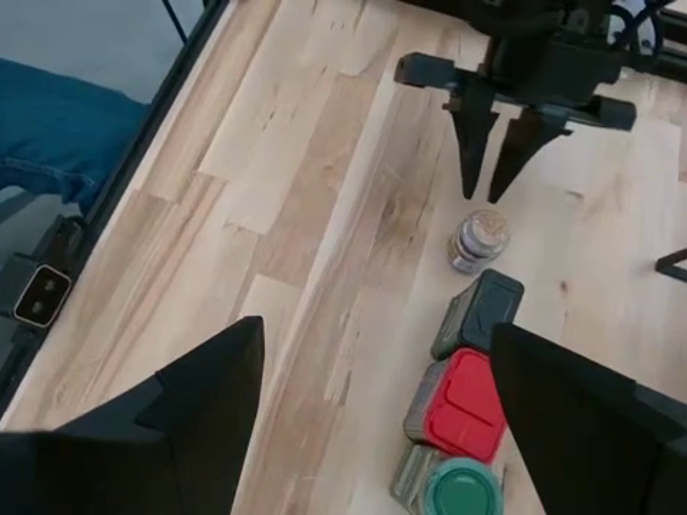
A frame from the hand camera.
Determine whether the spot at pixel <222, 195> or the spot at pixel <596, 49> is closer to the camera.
the spot at pixel <596, 49>
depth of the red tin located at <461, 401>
294 mm
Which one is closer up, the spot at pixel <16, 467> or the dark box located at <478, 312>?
the spot at pixel <16, 467>
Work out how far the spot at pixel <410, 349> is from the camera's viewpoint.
385 mm
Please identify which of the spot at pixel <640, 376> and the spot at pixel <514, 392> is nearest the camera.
the spot at pixel <514, 392>
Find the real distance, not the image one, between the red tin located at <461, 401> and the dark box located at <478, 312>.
60 mm
